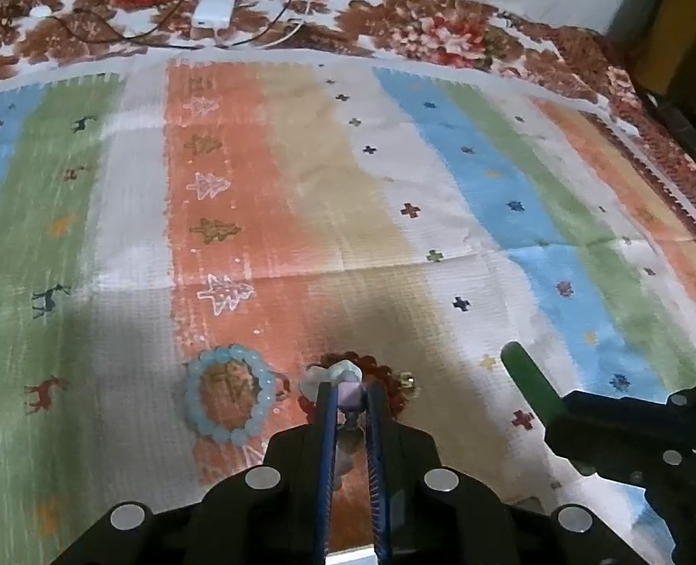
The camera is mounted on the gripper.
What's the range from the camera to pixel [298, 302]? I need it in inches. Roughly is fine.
13 in
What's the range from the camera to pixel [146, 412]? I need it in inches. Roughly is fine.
10 in
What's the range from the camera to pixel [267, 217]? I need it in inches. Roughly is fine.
15 in
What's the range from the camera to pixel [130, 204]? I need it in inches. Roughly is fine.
14 in
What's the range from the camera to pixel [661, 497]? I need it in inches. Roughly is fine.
4 in
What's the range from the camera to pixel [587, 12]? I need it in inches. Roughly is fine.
39 in
